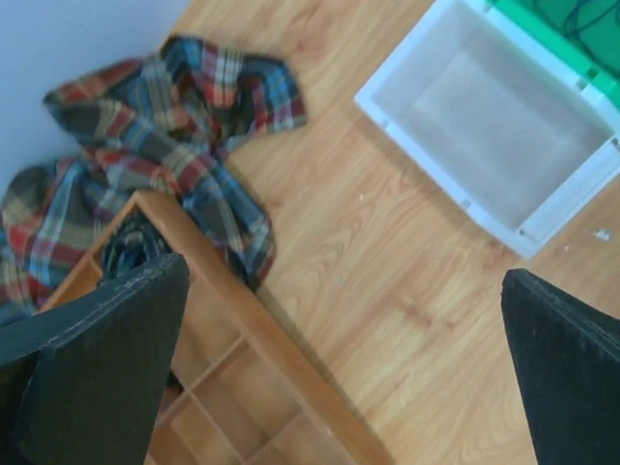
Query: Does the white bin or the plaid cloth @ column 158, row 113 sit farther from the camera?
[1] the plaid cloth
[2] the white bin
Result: 1
